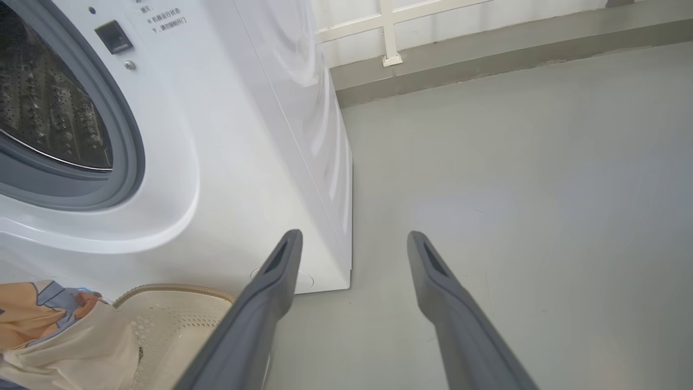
Which is farther away in this picture, the spot at (479, 53) or the spot at (555, 169)?
The spot at (479, 53).
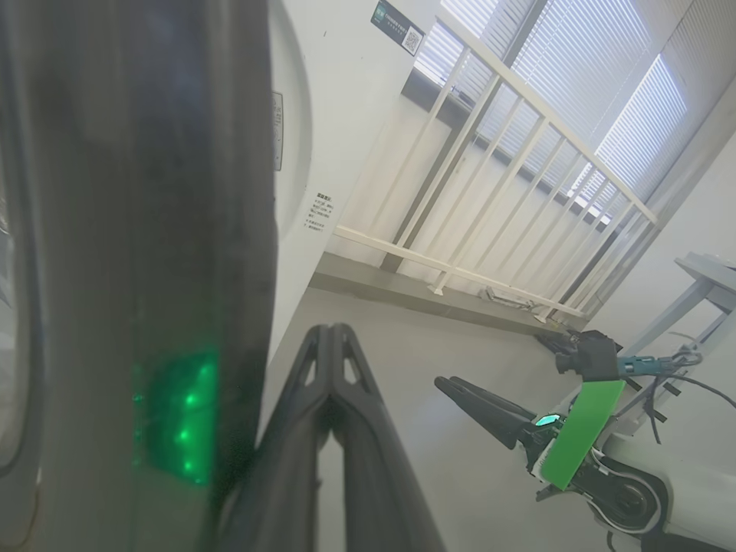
Which is farther away in this picture, the spot at (684, 213) or the spot at (505, 155)?
The spot at (684, 213).
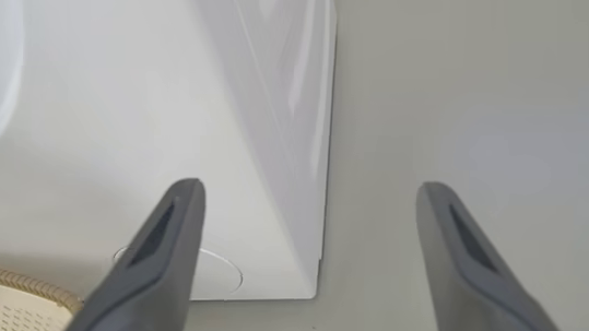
Which is farther away in this picture, the spot at (529, 151) or the spot at (167, 165)?
The spot at (529, 151).
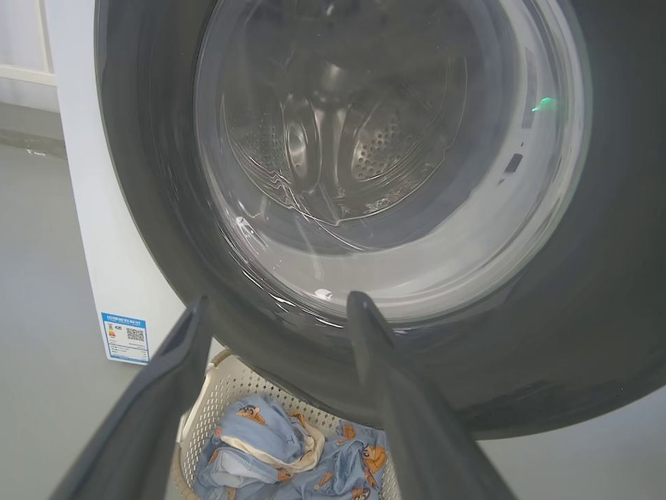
Which is farther away in this picture, the spot at (234, 471) or the spot at (34, 323)?
The spot at (34, 323).
